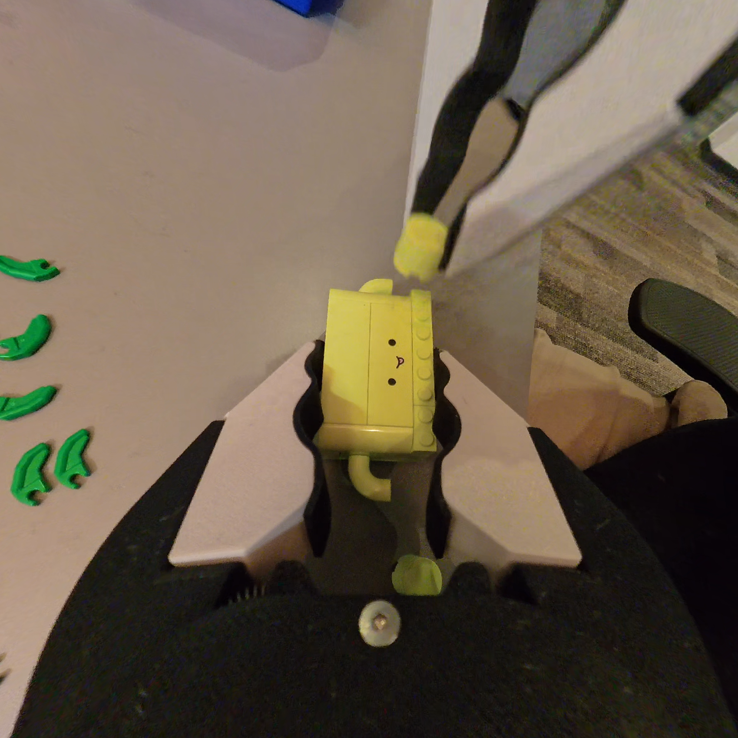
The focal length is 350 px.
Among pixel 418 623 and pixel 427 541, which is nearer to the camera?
pixel 418 623

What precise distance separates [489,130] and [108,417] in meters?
0.305

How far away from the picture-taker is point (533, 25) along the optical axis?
0.092 meters

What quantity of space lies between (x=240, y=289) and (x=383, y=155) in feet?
0.436

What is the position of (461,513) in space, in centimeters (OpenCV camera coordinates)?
(1.9, 2.9, 6.8)

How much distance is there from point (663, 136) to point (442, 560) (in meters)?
0.151

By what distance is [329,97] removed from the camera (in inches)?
8.94

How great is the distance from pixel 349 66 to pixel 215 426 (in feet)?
0.865

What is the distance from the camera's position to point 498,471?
77 mm

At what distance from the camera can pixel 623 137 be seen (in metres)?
0.068

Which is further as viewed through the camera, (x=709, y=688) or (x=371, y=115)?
(x=371, y=115)

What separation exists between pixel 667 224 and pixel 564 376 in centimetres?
210.4

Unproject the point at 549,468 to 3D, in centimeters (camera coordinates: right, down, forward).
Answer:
(4.2, 2.3, 7.7)

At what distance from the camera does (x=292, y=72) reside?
0.734 feet

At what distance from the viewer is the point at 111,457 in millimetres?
125

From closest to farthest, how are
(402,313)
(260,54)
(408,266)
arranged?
(408,266)
(402,313)
(260,54)

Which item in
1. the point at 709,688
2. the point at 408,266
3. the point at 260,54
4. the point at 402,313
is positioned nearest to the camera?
the point at 709,688

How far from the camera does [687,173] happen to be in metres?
2.003

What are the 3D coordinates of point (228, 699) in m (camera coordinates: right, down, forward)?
(-0.017, 0.041, 0.042)

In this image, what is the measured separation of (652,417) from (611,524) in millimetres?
276

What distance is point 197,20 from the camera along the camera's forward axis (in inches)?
8.42

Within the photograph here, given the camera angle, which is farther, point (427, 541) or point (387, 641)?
point (427, 541)

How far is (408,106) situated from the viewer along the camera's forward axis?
0.250 metres
